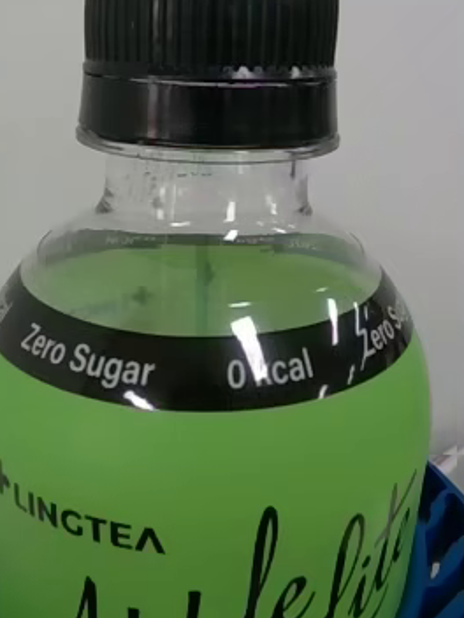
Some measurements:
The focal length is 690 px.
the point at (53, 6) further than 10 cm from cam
Yes.
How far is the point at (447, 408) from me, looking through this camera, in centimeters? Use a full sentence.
The depth of the point at (447, 408) is 38.1 cm.
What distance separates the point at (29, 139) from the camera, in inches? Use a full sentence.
The point at (29, 139) lies at roughly 9.2 in from the camera.
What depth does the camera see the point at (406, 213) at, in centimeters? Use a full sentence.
The z-distance from the camera to the point at (406, 213) is 32.7 cm.
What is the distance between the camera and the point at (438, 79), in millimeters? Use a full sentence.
Measured from the camera, the point at (438, 79) is 310 mm away.
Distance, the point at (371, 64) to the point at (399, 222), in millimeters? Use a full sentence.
The distance of the point at (371, 64) from the point at (399, 222) is about 76 mm.
